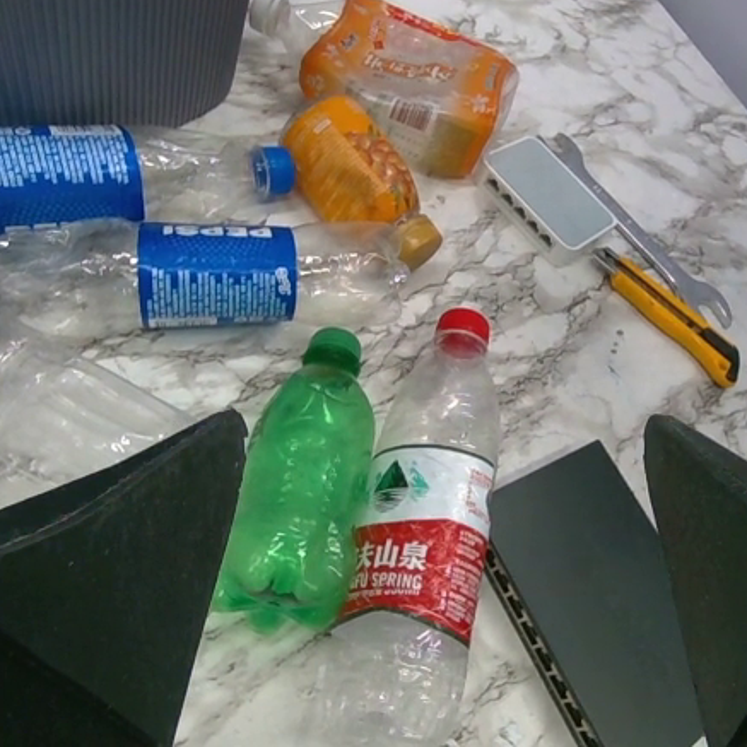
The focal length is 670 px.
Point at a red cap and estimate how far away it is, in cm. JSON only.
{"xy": [470, 320], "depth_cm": 39.3}
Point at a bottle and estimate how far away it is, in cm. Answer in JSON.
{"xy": [288, 568], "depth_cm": 26.7}
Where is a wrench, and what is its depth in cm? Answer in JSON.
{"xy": [701, 294], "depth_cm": 55.0}
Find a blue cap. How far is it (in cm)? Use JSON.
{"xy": [272, 161], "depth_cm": 40.9}
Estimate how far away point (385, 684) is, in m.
0.265
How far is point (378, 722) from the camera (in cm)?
26.3
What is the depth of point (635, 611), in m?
0.361
